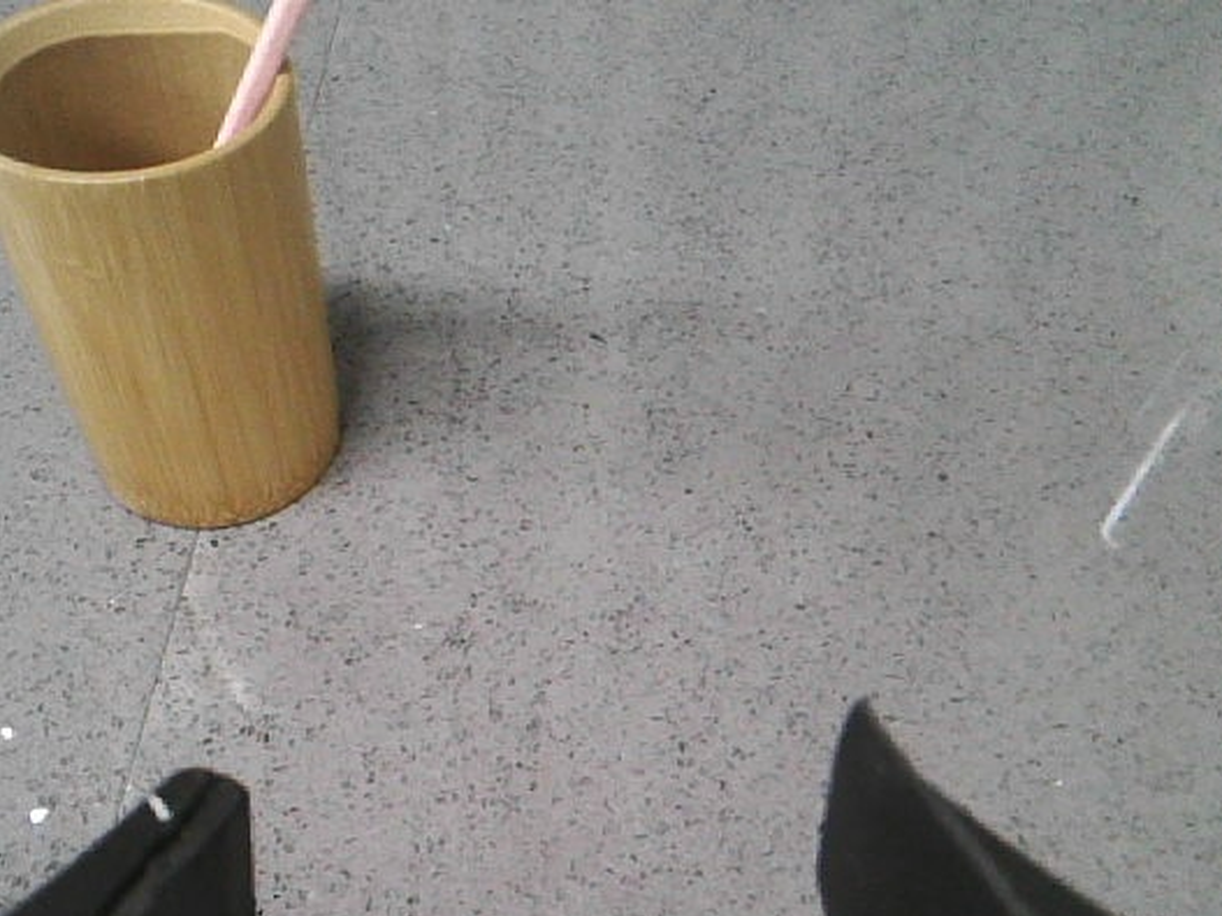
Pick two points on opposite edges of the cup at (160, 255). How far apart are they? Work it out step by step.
True size: about 7.8 cm
Opposite edges: (30, 313), (308, 191)
Size in the image = sqrt((308 - 30)^2 + (313 - 191)^2) = 304 px
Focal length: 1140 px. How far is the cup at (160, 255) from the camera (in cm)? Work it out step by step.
Depth = focal length * true size / size in the image = 1140 * 7.8 / 304 = 29.2 cm
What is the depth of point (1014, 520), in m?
0.363
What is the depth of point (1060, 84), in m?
0.503
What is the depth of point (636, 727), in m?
0.320
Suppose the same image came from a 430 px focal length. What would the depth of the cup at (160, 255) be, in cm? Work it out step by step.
Depth = focal length * true size / size in the image = 430 * 7.8 / 304 = 11.0 cm
